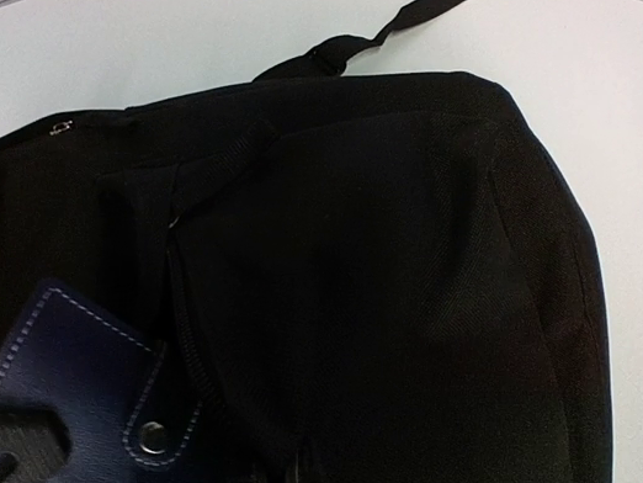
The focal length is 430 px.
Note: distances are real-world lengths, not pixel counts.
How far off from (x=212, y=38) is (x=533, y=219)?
291 mm

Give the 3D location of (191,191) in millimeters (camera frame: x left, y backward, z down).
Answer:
(49, -154, -19)

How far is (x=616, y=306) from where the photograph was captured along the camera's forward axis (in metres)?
0.255

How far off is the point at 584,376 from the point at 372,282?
0.389 feet

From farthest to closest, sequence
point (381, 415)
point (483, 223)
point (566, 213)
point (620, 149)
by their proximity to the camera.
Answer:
point (620, 149) → point (566, 213) → point (483, 223) → point (381, 415)

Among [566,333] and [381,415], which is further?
[566,333]

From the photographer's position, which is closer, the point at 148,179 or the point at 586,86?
the point at 148,179

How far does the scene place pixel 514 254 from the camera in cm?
17.5

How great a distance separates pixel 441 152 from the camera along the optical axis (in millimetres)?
175

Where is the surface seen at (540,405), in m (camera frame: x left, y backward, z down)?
(-0.095, -0.157, 0.070)

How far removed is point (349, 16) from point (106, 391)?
0.336 m

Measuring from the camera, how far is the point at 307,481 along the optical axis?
73mm

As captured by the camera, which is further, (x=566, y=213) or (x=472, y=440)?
(x=566, y=213)

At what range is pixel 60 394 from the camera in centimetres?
9.8

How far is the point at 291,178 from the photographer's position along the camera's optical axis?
16.2cm

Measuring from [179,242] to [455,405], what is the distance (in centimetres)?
11.9

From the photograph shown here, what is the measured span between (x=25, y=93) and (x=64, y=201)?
0.260 m

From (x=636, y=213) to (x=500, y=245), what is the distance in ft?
0.662

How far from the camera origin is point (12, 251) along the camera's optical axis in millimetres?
168

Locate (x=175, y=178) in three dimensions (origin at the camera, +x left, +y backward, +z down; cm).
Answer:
(5.6, -15.6, -2.5)

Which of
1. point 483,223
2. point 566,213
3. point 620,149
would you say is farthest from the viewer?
point 620,149

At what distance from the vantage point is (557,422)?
0.158 m

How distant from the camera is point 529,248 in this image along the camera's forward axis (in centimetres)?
18.3
